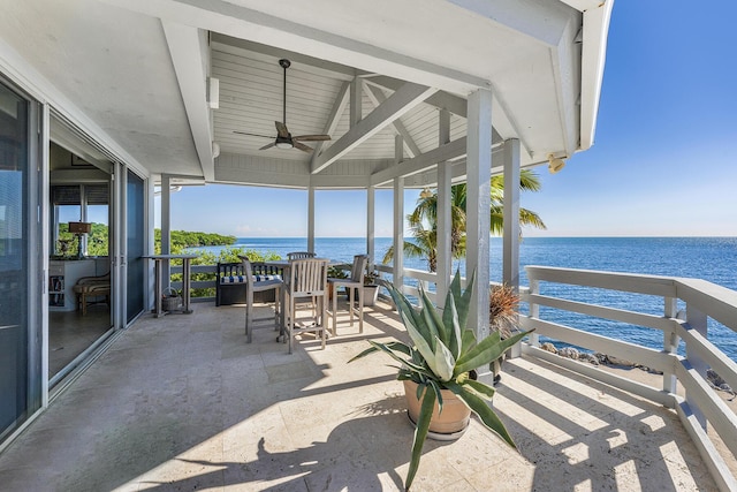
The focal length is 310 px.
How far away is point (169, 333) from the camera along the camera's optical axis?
4.01 meters

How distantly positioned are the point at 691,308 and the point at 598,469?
1.32 m

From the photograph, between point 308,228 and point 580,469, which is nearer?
point 580,469

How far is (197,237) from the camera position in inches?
848

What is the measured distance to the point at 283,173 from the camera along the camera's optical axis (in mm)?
6613

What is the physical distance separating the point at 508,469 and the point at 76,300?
690 cm

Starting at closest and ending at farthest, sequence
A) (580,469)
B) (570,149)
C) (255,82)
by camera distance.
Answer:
(580,469)
(570,149)
(255,82)

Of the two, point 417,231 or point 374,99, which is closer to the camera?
point 374,99

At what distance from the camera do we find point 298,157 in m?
6.64

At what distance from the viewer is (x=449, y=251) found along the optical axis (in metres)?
4.55

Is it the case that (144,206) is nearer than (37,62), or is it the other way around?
(37,62)

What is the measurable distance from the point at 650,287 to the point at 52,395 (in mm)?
4612

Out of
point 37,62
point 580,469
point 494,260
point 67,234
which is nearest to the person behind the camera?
point 580,469

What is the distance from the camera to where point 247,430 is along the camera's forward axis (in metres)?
1.99

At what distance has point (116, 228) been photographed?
390 cm

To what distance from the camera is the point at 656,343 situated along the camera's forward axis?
10.0 meters

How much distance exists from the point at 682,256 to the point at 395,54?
41.6 meters

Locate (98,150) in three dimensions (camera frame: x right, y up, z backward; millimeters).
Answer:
(-2990, 1058, -3461)

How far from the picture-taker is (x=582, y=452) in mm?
1812

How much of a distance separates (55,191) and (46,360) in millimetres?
5296

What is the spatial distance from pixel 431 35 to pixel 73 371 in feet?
12.8

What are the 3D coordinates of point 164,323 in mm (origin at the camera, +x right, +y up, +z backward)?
(-2935, -1108, -4488)

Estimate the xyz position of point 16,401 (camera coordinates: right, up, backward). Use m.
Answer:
(-2.20, -0.97, -1.96)
